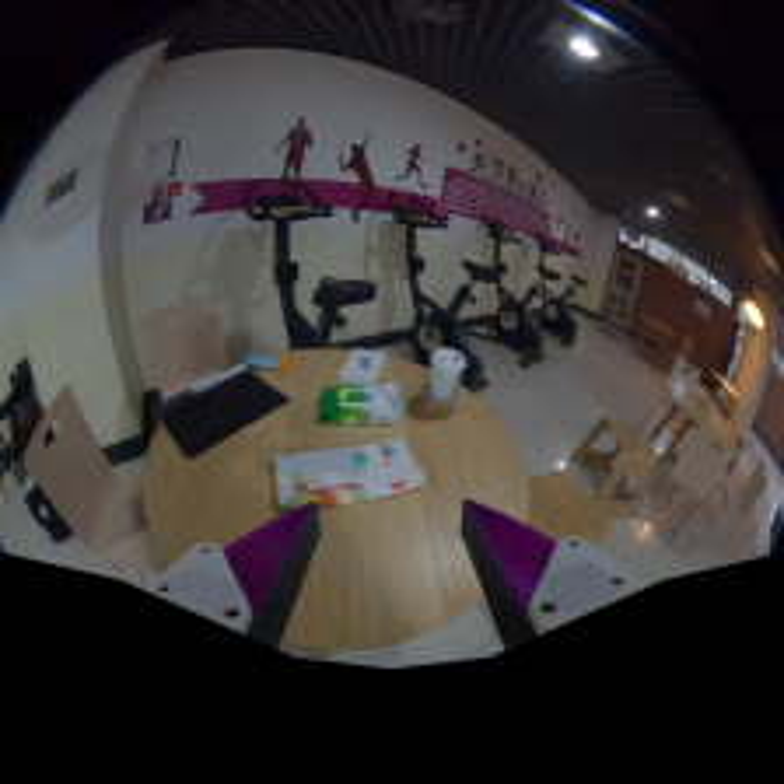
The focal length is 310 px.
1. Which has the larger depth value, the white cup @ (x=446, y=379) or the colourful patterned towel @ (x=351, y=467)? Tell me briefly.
The more distant is the white cup.
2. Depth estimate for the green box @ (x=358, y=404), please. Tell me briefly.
Maybe 74.6 centimeters.
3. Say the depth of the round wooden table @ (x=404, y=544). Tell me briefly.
Roughly 48.5 centimeters.
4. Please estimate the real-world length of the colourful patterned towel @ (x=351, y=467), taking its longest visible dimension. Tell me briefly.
About 27.4 centimeters.
